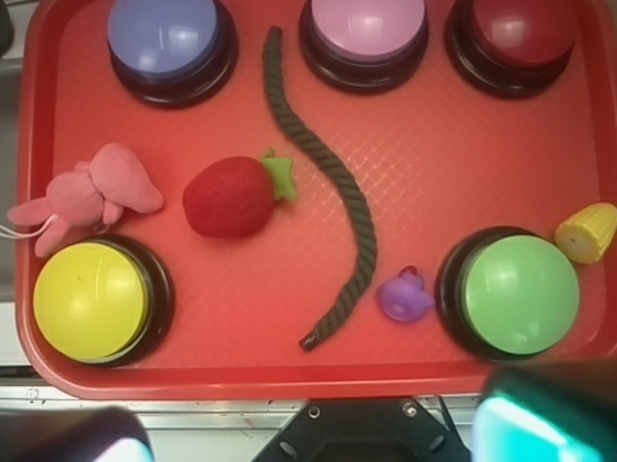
The real-world width of the purple toy is close to 0.030 metres.
Along the camera's viewing axis, the purple toy is 0.260 metres out.
The distance from the green button at pixel (519,293) to the purple button at pixel (164,29) is 0.270 metres.
In camera coordinates, the red tray has a depth of 0.294 metres.
